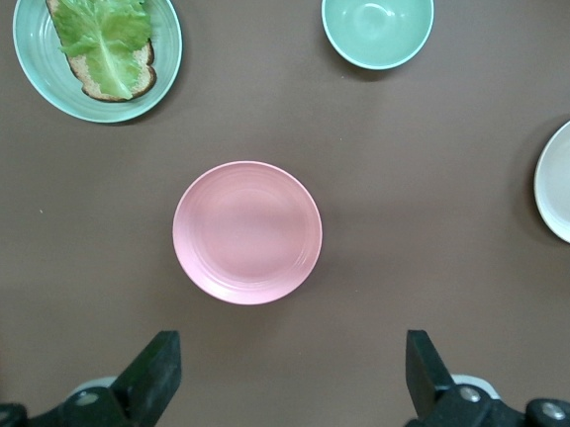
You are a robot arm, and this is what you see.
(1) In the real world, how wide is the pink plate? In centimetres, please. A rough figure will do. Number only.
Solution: 20
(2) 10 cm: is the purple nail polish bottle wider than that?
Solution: not in the image
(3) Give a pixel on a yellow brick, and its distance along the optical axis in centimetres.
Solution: not in this picture
